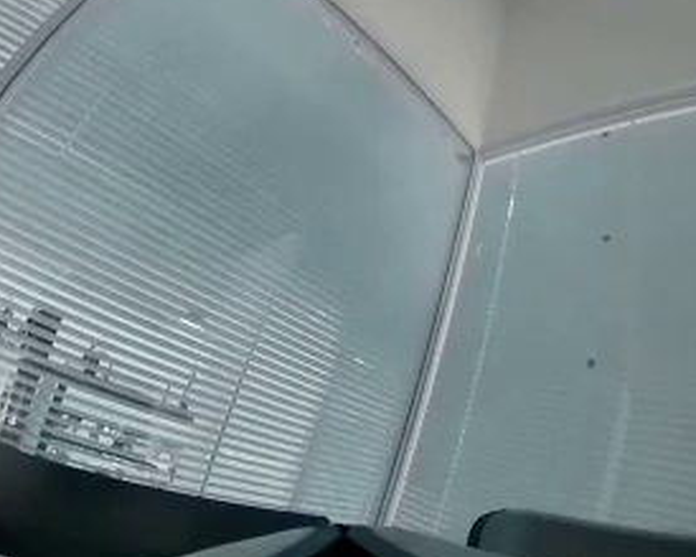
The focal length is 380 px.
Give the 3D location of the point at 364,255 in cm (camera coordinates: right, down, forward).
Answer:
(4.3, -6.0, 99.5)

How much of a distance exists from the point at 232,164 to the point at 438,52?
0.947 meters

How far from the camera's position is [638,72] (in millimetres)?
1032

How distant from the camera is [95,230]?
61.6 centimetres

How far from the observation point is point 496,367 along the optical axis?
3.112ft

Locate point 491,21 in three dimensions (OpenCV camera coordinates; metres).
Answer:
(0.655, -1.213, 1.612)

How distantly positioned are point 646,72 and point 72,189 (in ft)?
5.161

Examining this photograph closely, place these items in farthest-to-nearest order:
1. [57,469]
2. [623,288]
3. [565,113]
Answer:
1. [565,113]
2. [623,288]
3. [57,469]

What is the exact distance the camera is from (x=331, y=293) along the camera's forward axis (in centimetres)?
91.7

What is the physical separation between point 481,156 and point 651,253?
0.720 metres

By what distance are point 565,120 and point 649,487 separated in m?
1.104

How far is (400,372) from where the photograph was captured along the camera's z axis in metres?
1.038

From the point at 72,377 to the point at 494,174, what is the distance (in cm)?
133.4

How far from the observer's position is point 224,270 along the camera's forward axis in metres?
0.760

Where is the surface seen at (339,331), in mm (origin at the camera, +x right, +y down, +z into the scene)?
(-22, 129, 921)

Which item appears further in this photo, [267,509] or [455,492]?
[455,492]

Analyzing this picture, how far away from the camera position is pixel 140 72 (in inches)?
27.05

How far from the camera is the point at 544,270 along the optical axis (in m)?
0.976

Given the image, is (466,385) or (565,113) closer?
(466,385)

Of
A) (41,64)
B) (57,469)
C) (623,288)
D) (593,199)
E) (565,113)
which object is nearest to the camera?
(57,469)

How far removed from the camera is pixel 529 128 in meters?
1.261

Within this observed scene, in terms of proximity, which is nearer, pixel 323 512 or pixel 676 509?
pixel 676 509

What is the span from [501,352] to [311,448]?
21.69 inches
